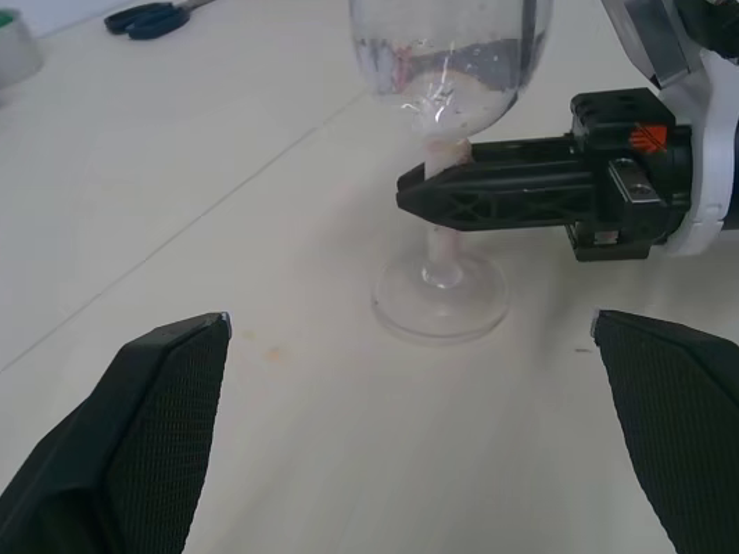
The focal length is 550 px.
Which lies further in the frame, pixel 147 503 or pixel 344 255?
pixel 344 255

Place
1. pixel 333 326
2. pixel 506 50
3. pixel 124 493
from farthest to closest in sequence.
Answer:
pixel 333 326 > pixel 506 50 > pixel 124 493

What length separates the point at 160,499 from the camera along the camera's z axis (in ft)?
0.227

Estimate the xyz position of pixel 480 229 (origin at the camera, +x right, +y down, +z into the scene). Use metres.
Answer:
(0.044, -0.019, 0.217)

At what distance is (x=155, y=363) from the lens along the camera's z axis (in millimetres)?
73

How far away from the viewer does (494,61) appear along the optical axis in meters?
0.171

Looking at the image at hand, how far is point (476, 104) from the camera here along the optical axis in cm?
17.8

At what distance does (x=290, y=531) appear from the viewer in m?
0.193

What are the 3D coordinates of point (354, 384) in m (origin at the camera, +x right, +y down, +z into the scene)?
(-0.007, 0.047, 0.238)

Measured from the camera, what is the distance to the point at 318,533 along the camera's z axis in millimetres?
191

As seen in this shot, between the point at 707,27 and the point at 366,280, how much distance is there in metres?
0.178

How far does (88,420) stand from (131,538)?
15 millimetres

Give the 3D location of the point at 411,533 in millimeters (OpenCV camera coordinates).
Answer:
(15, 91, 189)

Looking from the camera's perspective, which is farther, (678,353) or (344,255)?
(344,255)

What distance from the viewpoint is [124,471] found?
6.1 centimetres

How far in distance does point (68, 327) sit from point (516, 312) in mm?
223

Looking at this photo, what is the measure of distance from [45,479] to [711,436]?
0.262 feet

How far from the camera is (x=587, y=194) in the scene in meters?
0.198

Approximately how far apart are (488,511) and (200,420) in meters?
0.142

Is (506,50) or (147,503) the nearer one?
(147,503)

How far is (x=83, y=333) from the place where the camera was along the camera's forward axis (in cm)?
27.0

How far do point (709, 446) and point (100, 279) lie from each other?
29.9 centimetres

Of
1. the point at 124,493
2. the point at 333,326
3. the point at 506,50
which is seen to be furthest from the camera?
the point at 333,326
